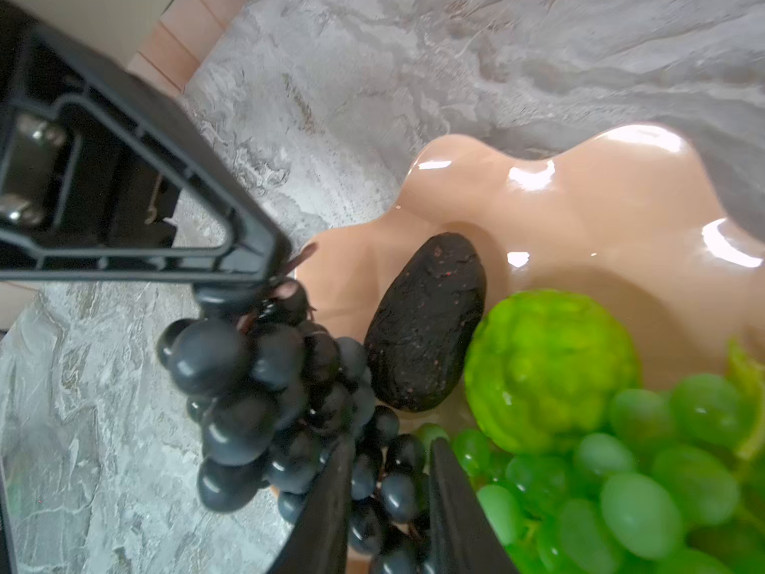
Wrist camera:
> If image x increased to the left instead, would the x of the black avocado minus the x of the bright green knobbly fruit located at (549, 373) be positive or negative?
positive
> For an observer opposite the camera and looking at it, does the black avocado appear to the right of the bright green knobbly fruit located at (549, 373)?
yes
